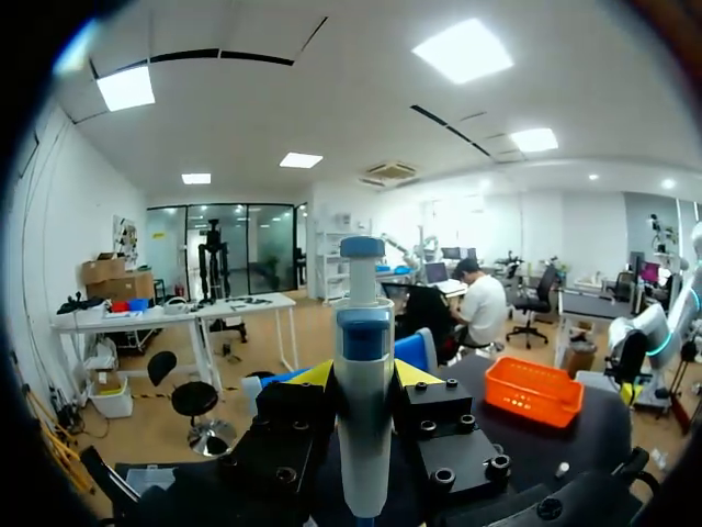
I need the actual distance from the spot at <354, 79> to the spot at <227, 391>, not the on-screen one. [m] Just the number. 2.94
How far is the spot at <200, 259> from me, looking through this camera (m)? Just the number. 2.46
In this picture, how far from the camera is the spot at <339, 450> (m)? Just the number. 0.39
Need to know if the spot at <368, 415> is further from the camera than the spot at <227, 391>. no
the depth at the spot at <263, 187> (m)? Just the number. 4.80
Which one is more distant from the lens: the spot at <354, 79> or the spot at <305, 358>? spot at <305, 358>
